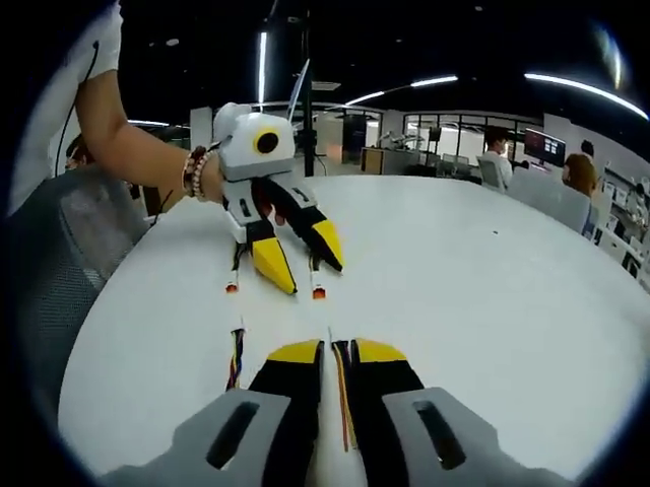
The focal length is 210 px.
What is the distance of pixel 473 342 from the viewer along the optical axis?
11.9cm

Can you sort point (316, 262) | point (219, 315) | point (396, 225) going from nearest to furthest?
point (219, 315)
point (316, 262)
point (396, 225)

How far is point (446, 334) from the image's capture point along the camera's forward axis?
130mm

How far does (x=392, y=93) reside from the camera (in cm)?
462.5

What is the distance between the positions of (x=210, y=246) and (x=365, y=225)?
21.2 centimetres

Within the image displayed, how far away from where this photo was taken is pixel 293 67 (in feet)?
10.759

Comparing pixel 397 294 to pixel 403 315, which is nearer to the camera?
pixel 403 315

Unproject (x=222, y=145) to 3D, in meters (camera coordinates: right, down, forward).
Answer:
(-0.109, -0.104, 0.178)

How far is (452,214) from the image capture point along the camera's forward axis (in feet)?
1.228

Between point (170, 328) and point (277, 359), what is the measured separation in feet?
0.351

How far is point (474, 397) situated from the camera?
82 mm

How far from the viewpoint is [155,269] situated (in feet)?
0.621

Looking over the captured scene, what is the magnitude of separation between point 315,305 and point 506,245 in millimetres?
315

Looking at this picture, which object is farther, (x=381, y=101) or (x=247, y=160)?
(x=381, y=101)

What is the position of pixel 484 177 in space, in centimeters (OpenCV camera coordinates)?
(160.9, -74.9, 174.3)

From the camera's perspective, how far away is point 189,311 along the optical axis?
0.142 meters

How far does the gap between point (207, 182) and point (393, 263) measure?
234mm
